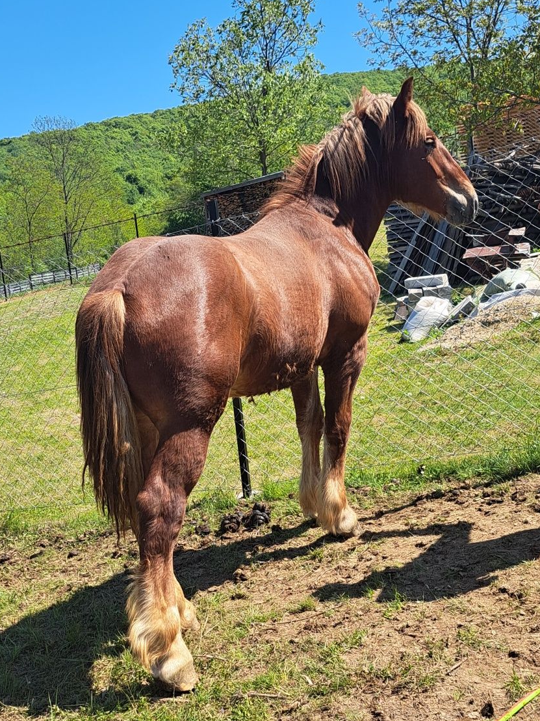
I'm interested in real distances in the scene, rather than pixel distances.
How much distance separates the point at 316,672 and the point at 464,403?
388 centimetres

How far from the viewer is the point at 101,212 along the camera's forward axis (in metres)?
44.0

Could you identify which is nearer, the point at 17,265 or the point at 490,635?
the point at 490,635

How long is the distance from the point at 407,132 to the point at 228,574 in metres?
3.04

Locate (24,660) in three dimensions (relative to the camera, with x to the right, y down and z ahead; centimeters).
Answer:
(-124, 151, 303)

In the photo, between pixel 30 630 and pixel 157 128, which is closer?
pixel 30 630

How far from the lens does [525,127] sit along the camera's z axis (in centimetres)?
1659

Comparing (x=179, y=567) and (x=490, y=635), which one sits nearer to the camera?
(x=490, y=635)

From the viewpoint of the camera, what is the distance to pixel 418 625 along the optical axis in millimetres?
2728

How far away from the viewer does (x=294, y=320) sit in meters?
3.15

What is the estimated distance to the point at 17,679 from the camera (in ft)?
9.37

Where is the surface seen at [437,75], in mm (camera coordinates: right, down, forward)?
(5516, -9390, 19765)

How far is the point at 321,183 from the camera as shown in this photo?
3969mm

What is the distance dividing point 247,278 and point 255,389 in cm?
64

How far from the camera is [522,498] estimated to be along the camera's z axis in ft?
12.5

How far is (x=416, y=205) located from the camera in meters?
4.16

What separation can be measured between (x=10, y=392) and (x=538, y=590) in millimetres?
9338

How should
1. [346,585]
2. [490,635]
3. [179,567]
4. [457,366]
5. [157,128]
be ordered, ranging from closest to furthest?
[490,635] < [346,585] < [179,567] < [457,366] < [157,128]

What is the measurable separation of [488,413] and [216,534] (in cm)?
279

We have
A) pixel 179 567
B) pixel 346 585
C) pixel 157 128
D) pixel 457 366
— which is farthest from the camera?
pixel 157 128

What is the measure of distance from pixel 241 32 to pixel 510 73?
75.2 feet

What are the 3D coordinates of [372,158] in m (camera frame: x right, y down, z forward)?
(0.69, -1.35, 4.00)

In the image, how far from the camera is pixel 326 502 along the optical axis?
378 centimetres
